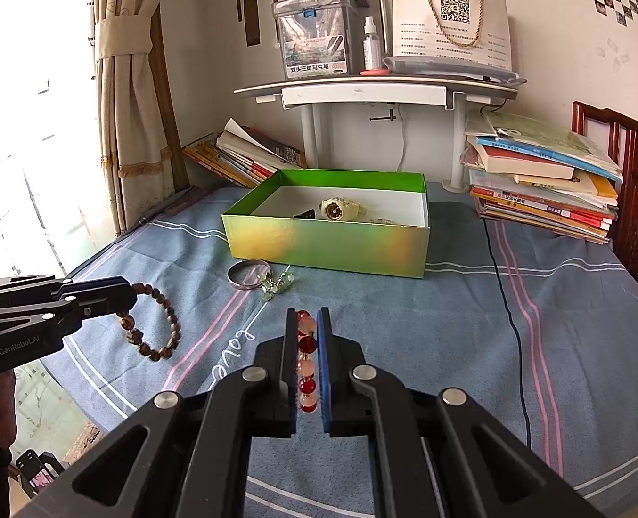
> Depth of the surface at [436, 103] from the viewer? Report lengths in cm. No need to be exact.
Approx. 33 centimeters
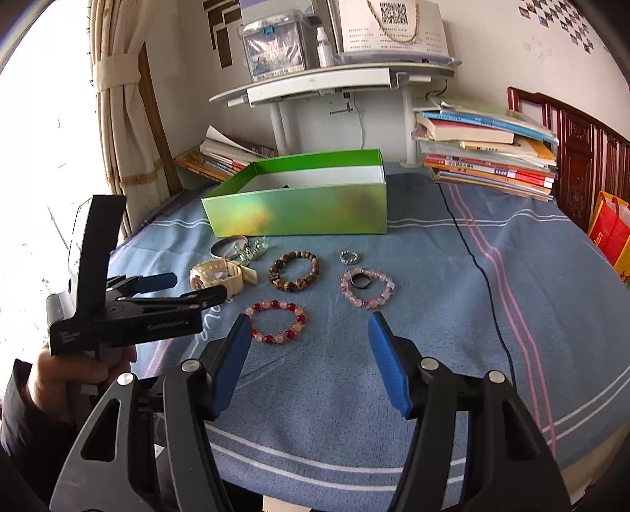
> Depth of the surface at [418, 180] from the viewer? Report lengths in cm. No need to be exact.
Approx. 44 centimeters
